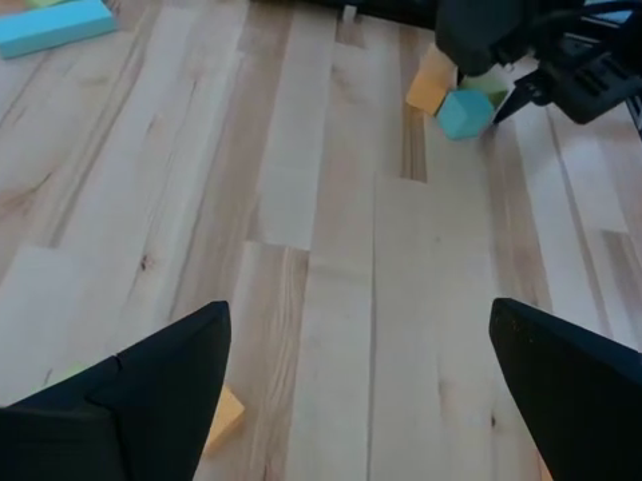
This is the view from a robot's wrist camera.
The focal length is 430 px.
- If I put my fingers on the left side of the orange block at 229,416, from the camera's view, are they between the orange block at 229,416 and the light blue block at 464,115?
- no
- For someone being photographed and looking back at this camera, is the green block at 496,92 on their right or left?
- left
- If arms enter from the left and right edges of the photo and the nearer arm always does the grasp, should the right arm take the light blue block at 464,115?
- yes
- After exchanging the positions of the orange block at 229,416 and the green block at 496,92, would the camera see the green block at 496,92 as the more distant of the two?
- no
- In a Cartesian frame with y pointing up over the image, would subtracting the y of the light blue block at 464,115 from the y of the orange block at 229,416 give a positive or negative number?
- negative
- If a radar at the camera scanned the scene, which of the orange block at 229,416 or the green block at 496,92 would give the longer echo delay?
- the green block
